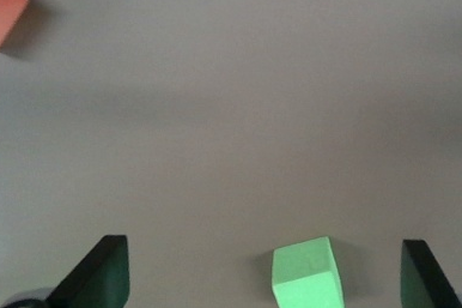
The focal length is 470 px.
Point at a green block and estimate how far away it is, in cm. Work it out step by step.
Location: (310, 285)
Opposite edges: (274, 295), (340, 277)
Size in the image = √((340 − 274)² + (295 − 277)²) = 68 px
Real size ≈ 6.5 cm
Distance = focal length × real size / size in the image = 470 × 6.5 / 68 = 44.9 cm
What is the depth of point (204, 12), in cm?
42.1
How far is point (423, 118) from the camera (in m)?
0.45
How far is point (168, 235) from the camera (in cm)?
49.3
